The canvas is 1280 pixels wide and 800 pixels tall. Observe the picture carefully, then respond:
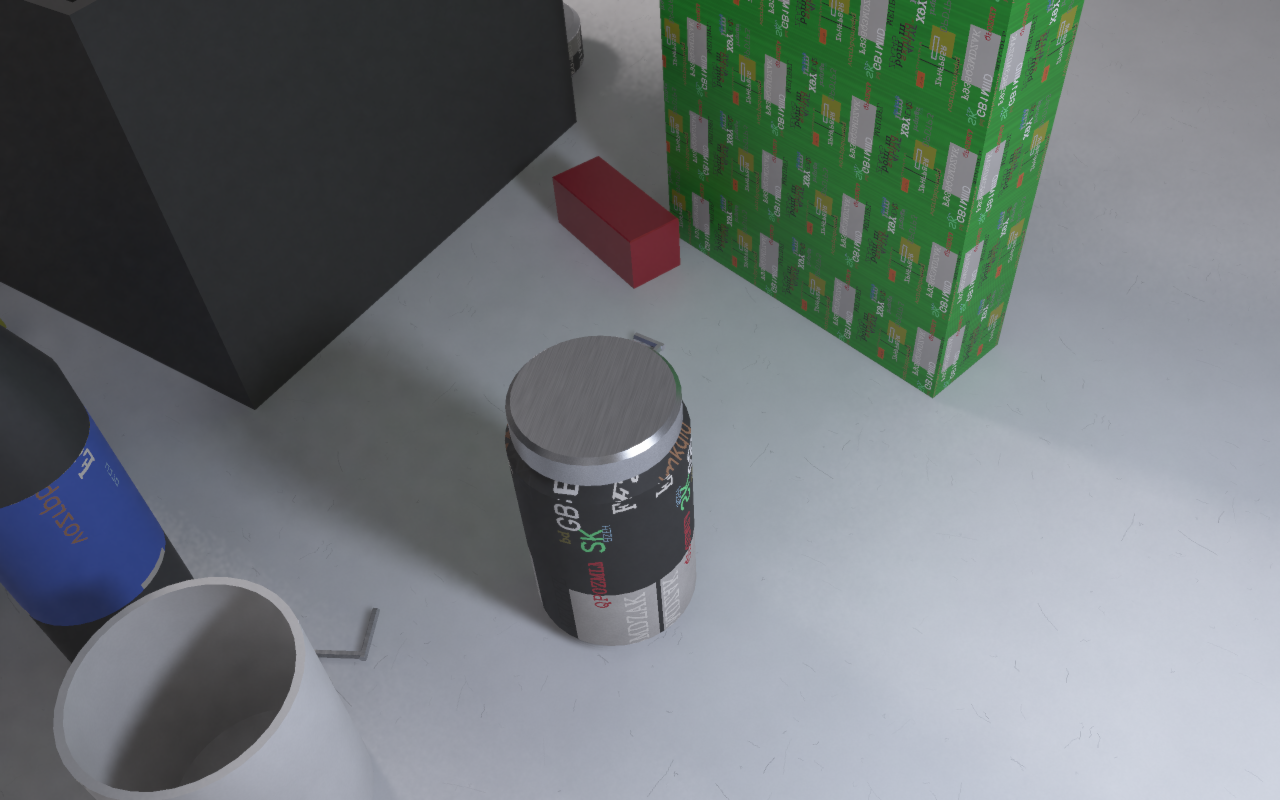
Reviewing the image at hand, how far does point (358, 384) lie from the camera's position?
0.579 metres

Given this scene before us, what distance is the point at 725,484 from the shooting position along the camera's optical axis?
51.9 cm

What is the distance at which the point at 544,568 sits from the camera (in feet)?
1.423

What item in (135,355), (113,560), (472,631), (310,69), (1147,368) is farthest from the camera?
(135,355)

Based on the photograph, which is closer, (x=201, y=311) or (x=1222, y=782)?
(x=1222, y=782)

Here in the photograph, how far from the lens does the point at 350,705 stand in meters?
0.451

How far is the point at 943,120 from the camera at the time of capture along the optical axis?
1.465 feet

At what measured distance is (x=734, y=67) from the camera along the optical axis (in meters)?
0.527

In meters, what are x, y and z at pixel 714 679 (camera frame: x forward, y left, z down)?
(0.450, -0.031, 0.115)

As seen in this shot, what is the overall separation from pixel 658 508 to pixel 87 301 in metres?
0.379

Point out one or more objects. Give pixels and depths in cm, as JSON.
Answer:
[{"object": "block", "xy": [617, 221], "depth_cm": 60.5}]

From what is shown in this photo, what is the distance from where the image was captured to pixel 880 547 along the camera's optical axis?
1.605ft

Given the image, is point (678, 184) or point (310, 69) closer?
point (310, 69)

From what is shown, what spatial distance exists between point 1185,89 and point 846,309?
339 mm

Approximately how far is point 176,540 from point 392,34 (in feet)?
0.894

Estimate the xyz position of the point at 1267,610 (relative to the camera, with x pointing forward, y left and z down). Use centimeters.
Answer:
(45.6, -26.2, 8.8)

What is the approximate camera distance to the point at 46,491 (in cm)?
39.1

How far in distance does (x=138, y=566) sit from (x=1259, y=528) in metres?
0.479
